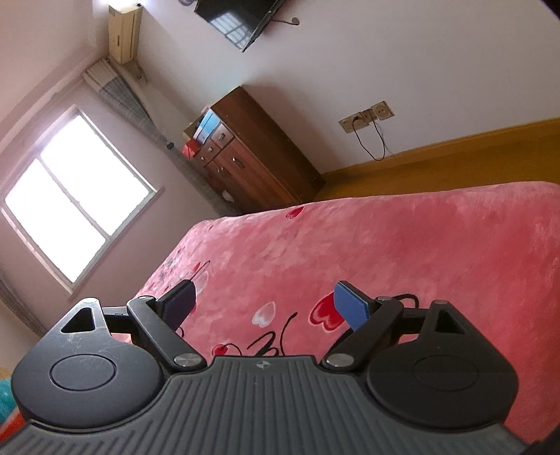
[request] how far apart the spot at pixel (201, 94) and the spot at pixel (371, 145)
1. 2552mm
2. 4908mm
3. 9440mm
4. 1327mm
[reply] 4
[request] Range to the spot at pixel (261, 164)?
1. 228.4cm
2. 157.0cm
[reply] 2
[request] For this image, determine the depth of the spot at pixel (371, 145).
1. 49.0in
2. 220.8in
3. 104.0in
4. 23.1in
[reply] 1
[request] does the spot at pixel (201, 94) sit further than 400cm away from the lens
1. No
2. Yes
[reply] 1
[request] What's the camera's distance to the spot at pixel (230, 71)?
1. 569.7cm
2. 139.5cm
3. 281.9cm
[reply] 2
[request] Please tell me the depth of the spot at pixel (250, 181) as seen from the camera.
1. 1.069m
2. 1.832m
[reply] 2
